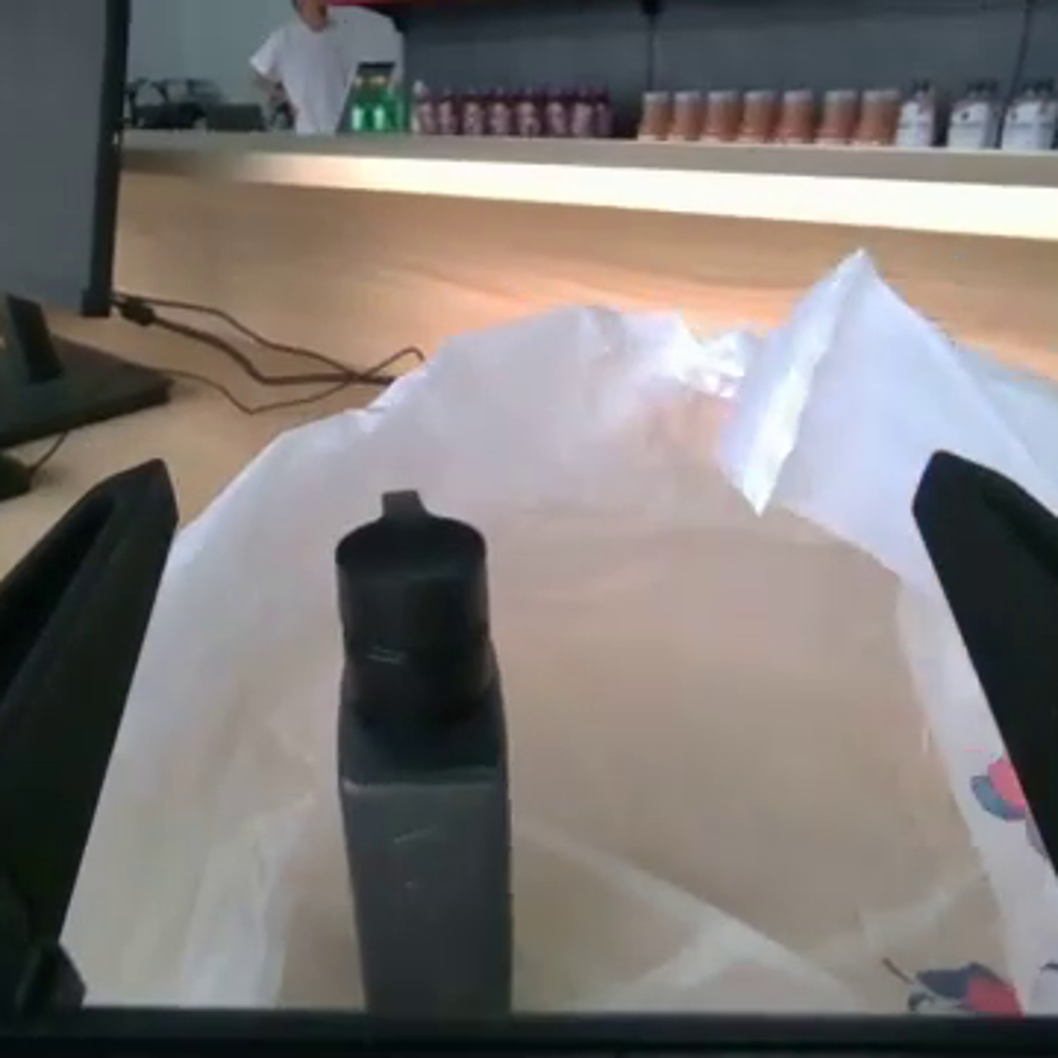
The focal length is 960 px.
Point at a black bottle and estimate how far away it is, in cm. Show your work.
Location: (421, 703)
Edge pixels: (338, 758), (503, 753)
Size in the image = √((503 − 338)² + (758 − 753)²) = 165 px
Physical size ≈ 2.9 cm
Distance from the camera = focal length × physical size / size in the image = 960 × 2.9 / 165 = 16.9 cm
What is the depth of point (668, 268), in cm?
50.3
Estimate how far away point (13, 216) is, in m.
0.582
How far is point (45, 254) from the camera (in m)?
0.553
